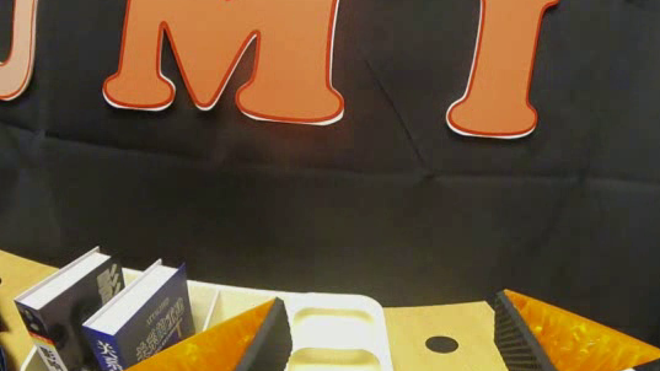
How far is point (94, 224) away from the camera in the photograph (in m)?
0.601

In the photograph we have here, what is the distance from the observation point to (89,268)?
0.340m

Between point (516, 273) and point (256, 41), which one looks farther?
point (516, 273)

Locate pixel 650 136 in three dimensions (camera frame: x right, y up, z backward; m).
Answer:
(0.576, 0.076, -0.535)

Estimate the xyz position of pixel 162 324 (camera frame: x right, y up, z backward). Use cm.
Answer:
(-15.4, -14.8, -31.8)

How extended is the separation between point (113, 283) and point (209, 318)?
0.383 feet

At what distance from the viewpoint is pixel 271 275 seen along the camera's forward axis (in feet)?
2.092

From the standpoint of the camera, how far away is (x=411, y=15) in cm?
46.9

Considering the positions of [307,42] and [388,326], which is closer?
[307,42]

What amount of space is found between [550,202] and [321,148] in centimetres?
38.7

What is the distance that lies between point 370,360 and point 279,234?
29.9 cm

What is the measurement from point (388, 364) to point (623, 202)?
557 mm

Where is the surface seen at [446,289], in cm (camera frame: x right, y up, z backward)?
(19.6, -21.1, -64.6)

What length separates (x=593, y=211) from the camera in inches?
23.02

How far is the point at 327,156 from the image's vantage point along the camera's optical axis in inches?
21.42

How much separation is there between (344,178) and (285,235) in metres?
0.139

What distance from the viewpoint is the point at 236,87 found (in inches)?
19.68

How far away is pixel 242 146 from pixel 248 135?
2.0 cm

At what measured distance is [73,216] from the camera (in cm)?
59.4

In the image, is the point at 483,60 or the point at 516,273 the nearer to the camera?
the point at 483,60

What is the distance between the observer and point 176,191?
57.1 cm
